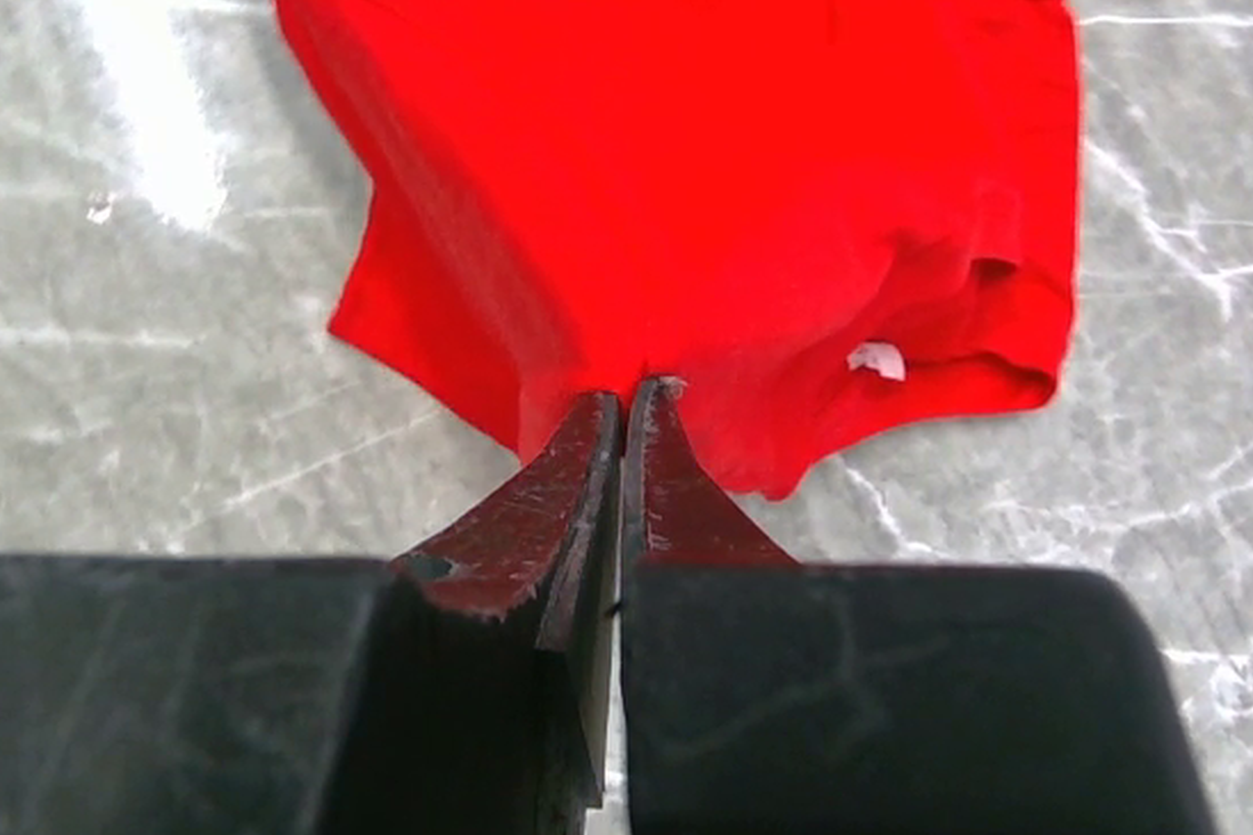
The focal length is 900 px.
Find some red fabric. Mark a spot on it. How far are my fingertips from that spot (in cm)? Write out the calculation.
Where the fingertips would meet: pixel (627, 406), depth ≈ 14.9 cm
Red fabric: pixel (683, 42), depth ≈ 31.8 cm
Forward = object depth - fingertip depth = 31.8 - 14.9 = 16.9 cm
Right of the fingertips ≈ 1.4 cm
Down from the fingertips ≈ -10.8 cm
Distance = √(forward² + right² + down²) = √(16.9² + 1.4² + (-10.8)²) = 20.1 cm
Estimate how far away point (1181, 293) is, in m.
0.404
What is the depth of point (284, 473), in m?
0.331
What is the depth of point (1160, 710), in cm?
3.1
